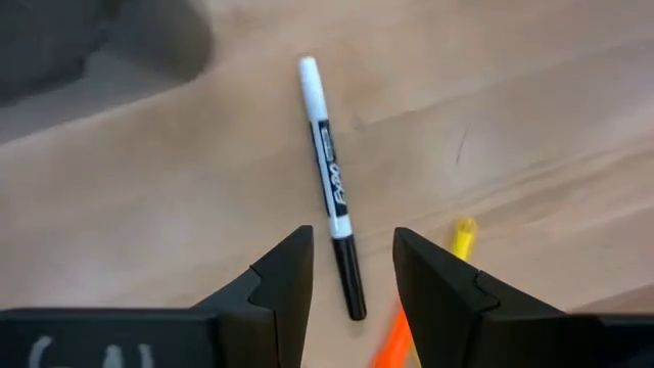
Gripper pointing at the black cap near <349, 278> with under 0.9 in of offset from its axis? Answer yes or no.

no

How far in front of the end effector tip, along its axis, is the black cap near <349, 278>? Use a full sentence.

Looking down the gripper's axis, the fingertips are behind the black cap near <349, 278> by 0.052 m.

